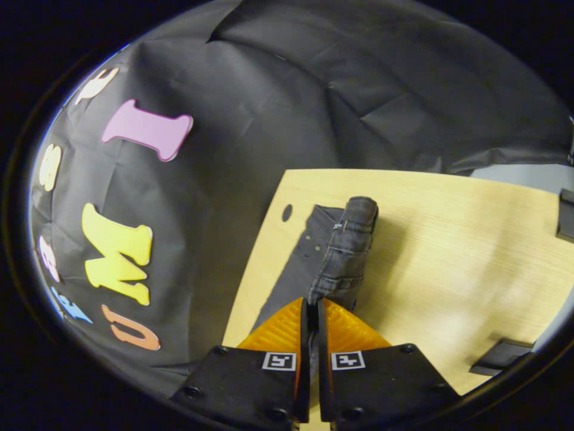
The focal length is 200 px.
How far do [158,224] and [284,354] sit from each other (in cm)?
61.8

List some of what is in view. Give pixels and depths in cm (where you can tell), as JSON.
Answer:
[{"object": "jeans", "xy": [347, 252]}, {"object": "dark block", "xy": [573, 219]}, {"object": "wall", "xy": [310, 102], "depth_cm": 67.3}, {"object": "tabletop", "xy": [465, 257]}]

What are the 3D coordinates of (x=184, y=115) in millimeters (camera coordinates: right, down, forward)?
(-334, -372, 490)

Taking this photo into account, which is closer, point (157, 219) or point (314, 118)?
point (157, 219)

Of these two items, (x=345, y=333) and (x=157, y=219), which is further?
(x=157, y=219)

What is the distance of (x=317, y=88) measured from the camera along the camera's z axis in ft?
2.105

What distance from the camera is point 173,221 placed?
550mm

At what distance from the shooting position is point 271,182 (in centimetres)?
71.3

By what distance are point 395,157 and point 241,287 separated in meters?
0.961

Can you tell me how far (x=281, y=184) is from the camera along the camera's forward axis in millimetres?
715

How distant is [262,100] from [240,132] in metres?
0.165

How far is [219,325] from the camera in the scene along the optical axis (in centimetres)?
71.6

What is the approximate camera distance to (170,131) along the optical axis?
48.2 centimetres

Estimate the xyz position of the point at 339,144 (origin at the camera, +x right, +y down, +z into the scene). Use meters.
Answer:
(0.218, -0.353, 0.782)

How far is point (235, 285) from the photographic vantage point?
72.7cm

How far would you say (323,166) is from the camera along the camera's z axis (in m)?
0.795

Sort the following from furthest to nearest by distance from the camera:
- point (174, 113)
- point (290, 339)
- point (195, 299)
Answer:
point (195, 299)
point (174, 113)
point (290, 339)

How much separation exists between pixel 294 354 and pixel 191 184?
612mm
